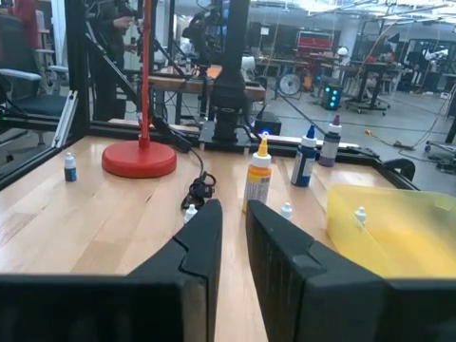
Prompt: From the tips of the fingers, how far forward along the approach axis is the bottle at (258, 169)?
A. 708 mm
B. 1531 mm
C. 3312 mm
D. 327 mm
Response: D

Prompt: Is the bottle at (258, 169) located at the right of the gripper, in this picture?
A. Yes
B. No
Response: A

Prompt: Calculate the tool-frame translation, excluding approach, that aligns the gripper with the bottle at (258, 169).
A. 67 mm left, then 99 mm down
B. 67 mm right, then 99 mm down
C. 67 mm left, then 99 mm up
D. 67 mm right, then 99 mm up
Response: B

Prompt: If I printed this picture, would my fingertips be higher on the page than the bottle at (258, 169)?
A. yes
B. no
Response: B

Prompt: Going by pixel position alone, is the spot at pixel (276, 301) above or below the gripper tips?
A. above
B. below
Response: B

